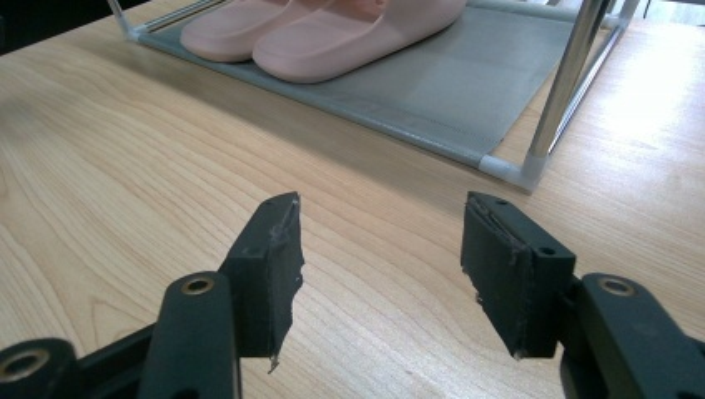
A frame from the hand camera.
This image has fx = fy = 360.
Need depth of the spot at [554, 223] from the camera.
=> About 20.2cm
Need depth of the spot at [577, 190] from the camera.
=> About 21.8cm
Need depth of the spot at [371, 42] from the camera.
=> About 32.3cm
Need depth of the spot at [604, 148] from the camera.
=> About 24.0cm
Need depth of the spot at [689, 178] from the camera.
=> About 21.7cm
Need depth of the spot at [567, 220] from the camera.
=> About 20.3cm
